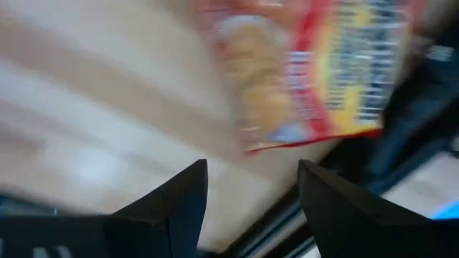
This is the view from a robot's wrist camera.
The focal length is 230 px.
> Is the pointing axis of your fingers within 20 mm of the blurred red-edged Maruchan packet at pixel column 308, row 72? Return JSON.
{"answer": false}
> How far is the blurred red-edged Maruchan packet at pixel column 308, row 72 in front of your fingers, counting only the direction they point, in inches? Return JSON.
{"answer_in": 2.1}
